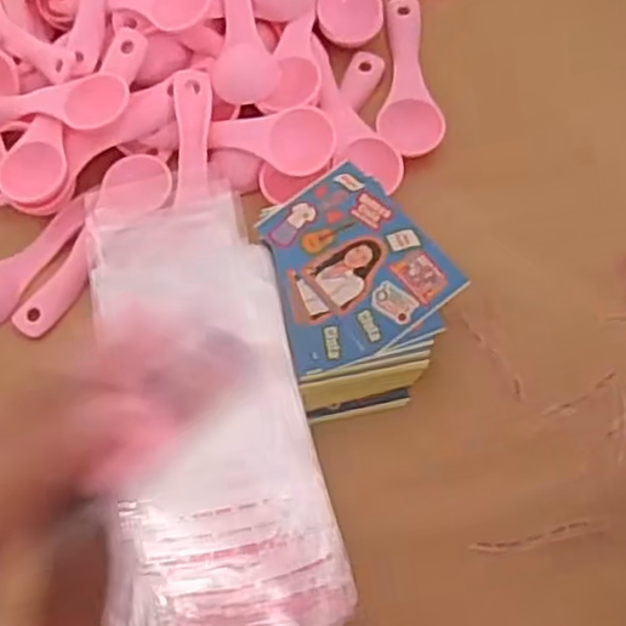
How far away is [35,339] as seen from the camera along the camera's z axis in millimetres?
408

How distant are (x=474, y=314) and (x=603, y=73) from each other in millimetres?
176

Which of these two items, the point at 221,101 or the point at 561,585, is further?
the point at 221,101

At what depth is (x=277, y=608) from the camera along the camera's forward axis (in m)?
0.32

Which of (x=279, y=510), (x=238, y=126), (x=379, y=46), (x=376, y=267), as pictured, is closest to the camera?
(x=279, y=510)

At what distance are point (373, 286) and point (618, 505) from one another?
0.15 m

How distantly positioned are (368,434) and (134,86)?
0.23m

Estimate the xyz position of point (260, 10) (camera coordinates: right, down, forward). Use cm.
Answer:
(-2.9, -16.8, 45.9)

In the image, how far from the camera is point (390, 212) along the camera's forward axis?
1.297ft

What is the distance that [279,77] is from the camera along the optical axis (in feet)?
1.45

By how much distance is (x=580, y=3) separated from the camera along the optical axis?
0.49 meters

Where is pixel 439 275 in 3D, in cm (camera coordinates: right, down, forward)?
(6.0, -1.7, 38.1)

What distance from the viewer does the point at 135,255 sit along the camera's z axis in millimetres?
404

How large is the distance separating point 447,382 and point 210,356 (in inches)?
4.47

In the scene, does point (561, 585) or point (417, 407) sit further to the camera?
point (417, 407)

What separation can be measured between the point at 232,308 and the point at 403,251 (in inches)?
3.38

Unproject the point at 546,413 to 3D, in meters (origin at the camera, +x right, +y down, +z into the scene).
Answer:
(0.110, 0.047, 0.378)

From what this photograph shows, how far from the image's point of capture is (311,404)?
0.39 meters

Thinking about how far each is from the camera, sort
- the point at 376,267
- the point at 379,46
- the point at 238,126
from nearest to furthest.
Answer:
1. the point at 376,267
2. the point at 238,126
3. the point at 379,46

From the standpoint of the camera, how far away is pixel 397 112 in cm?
43.8

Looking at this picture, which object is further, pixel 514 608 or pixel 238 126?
pixel 238 126

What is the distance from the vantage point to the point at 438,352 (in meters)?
0.39
